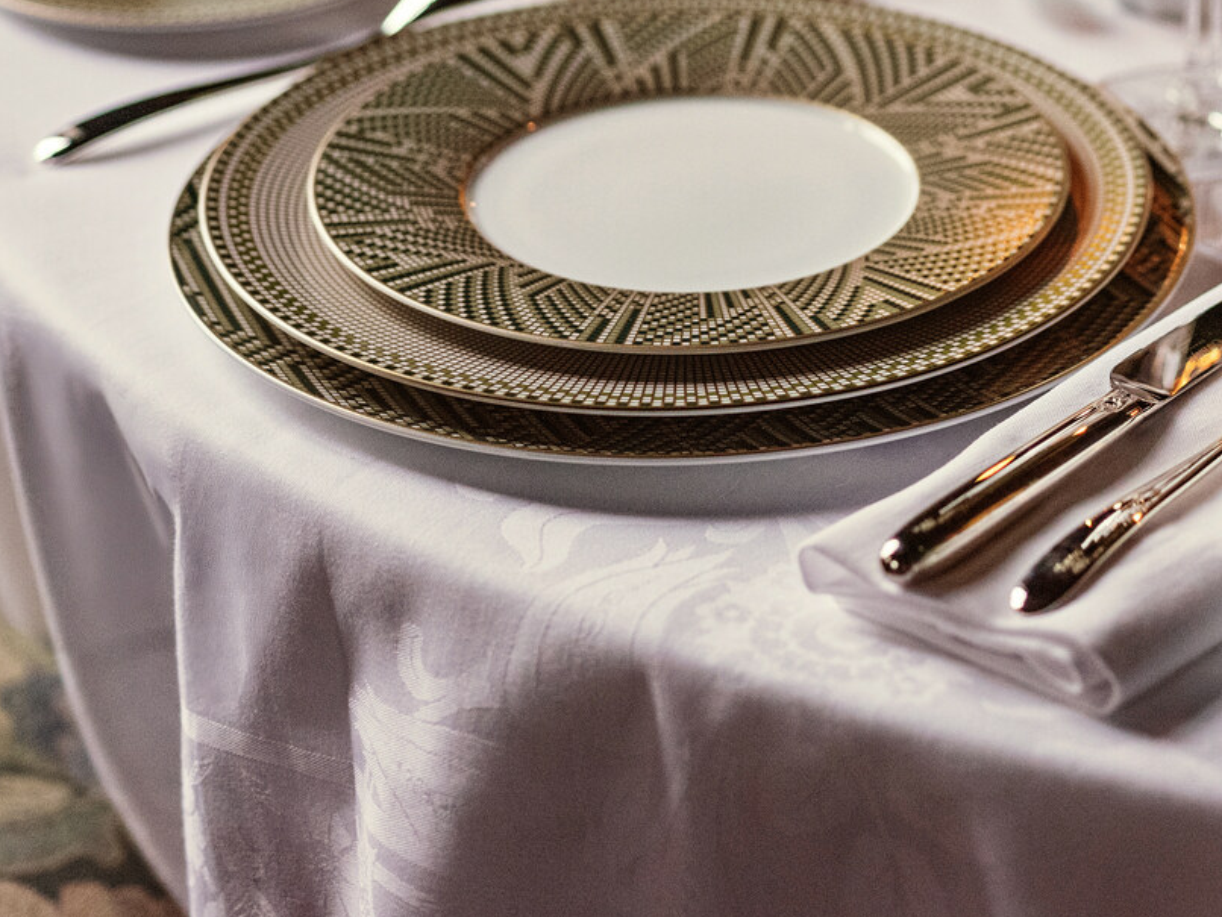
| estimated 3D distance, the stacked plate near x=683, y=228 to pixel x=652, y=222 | 0.01 m |
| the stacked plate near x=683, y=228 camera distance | 1.28 m |
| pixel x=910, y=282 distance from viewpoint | 1.24 m |
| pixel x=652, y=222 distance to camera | 1.29 m |
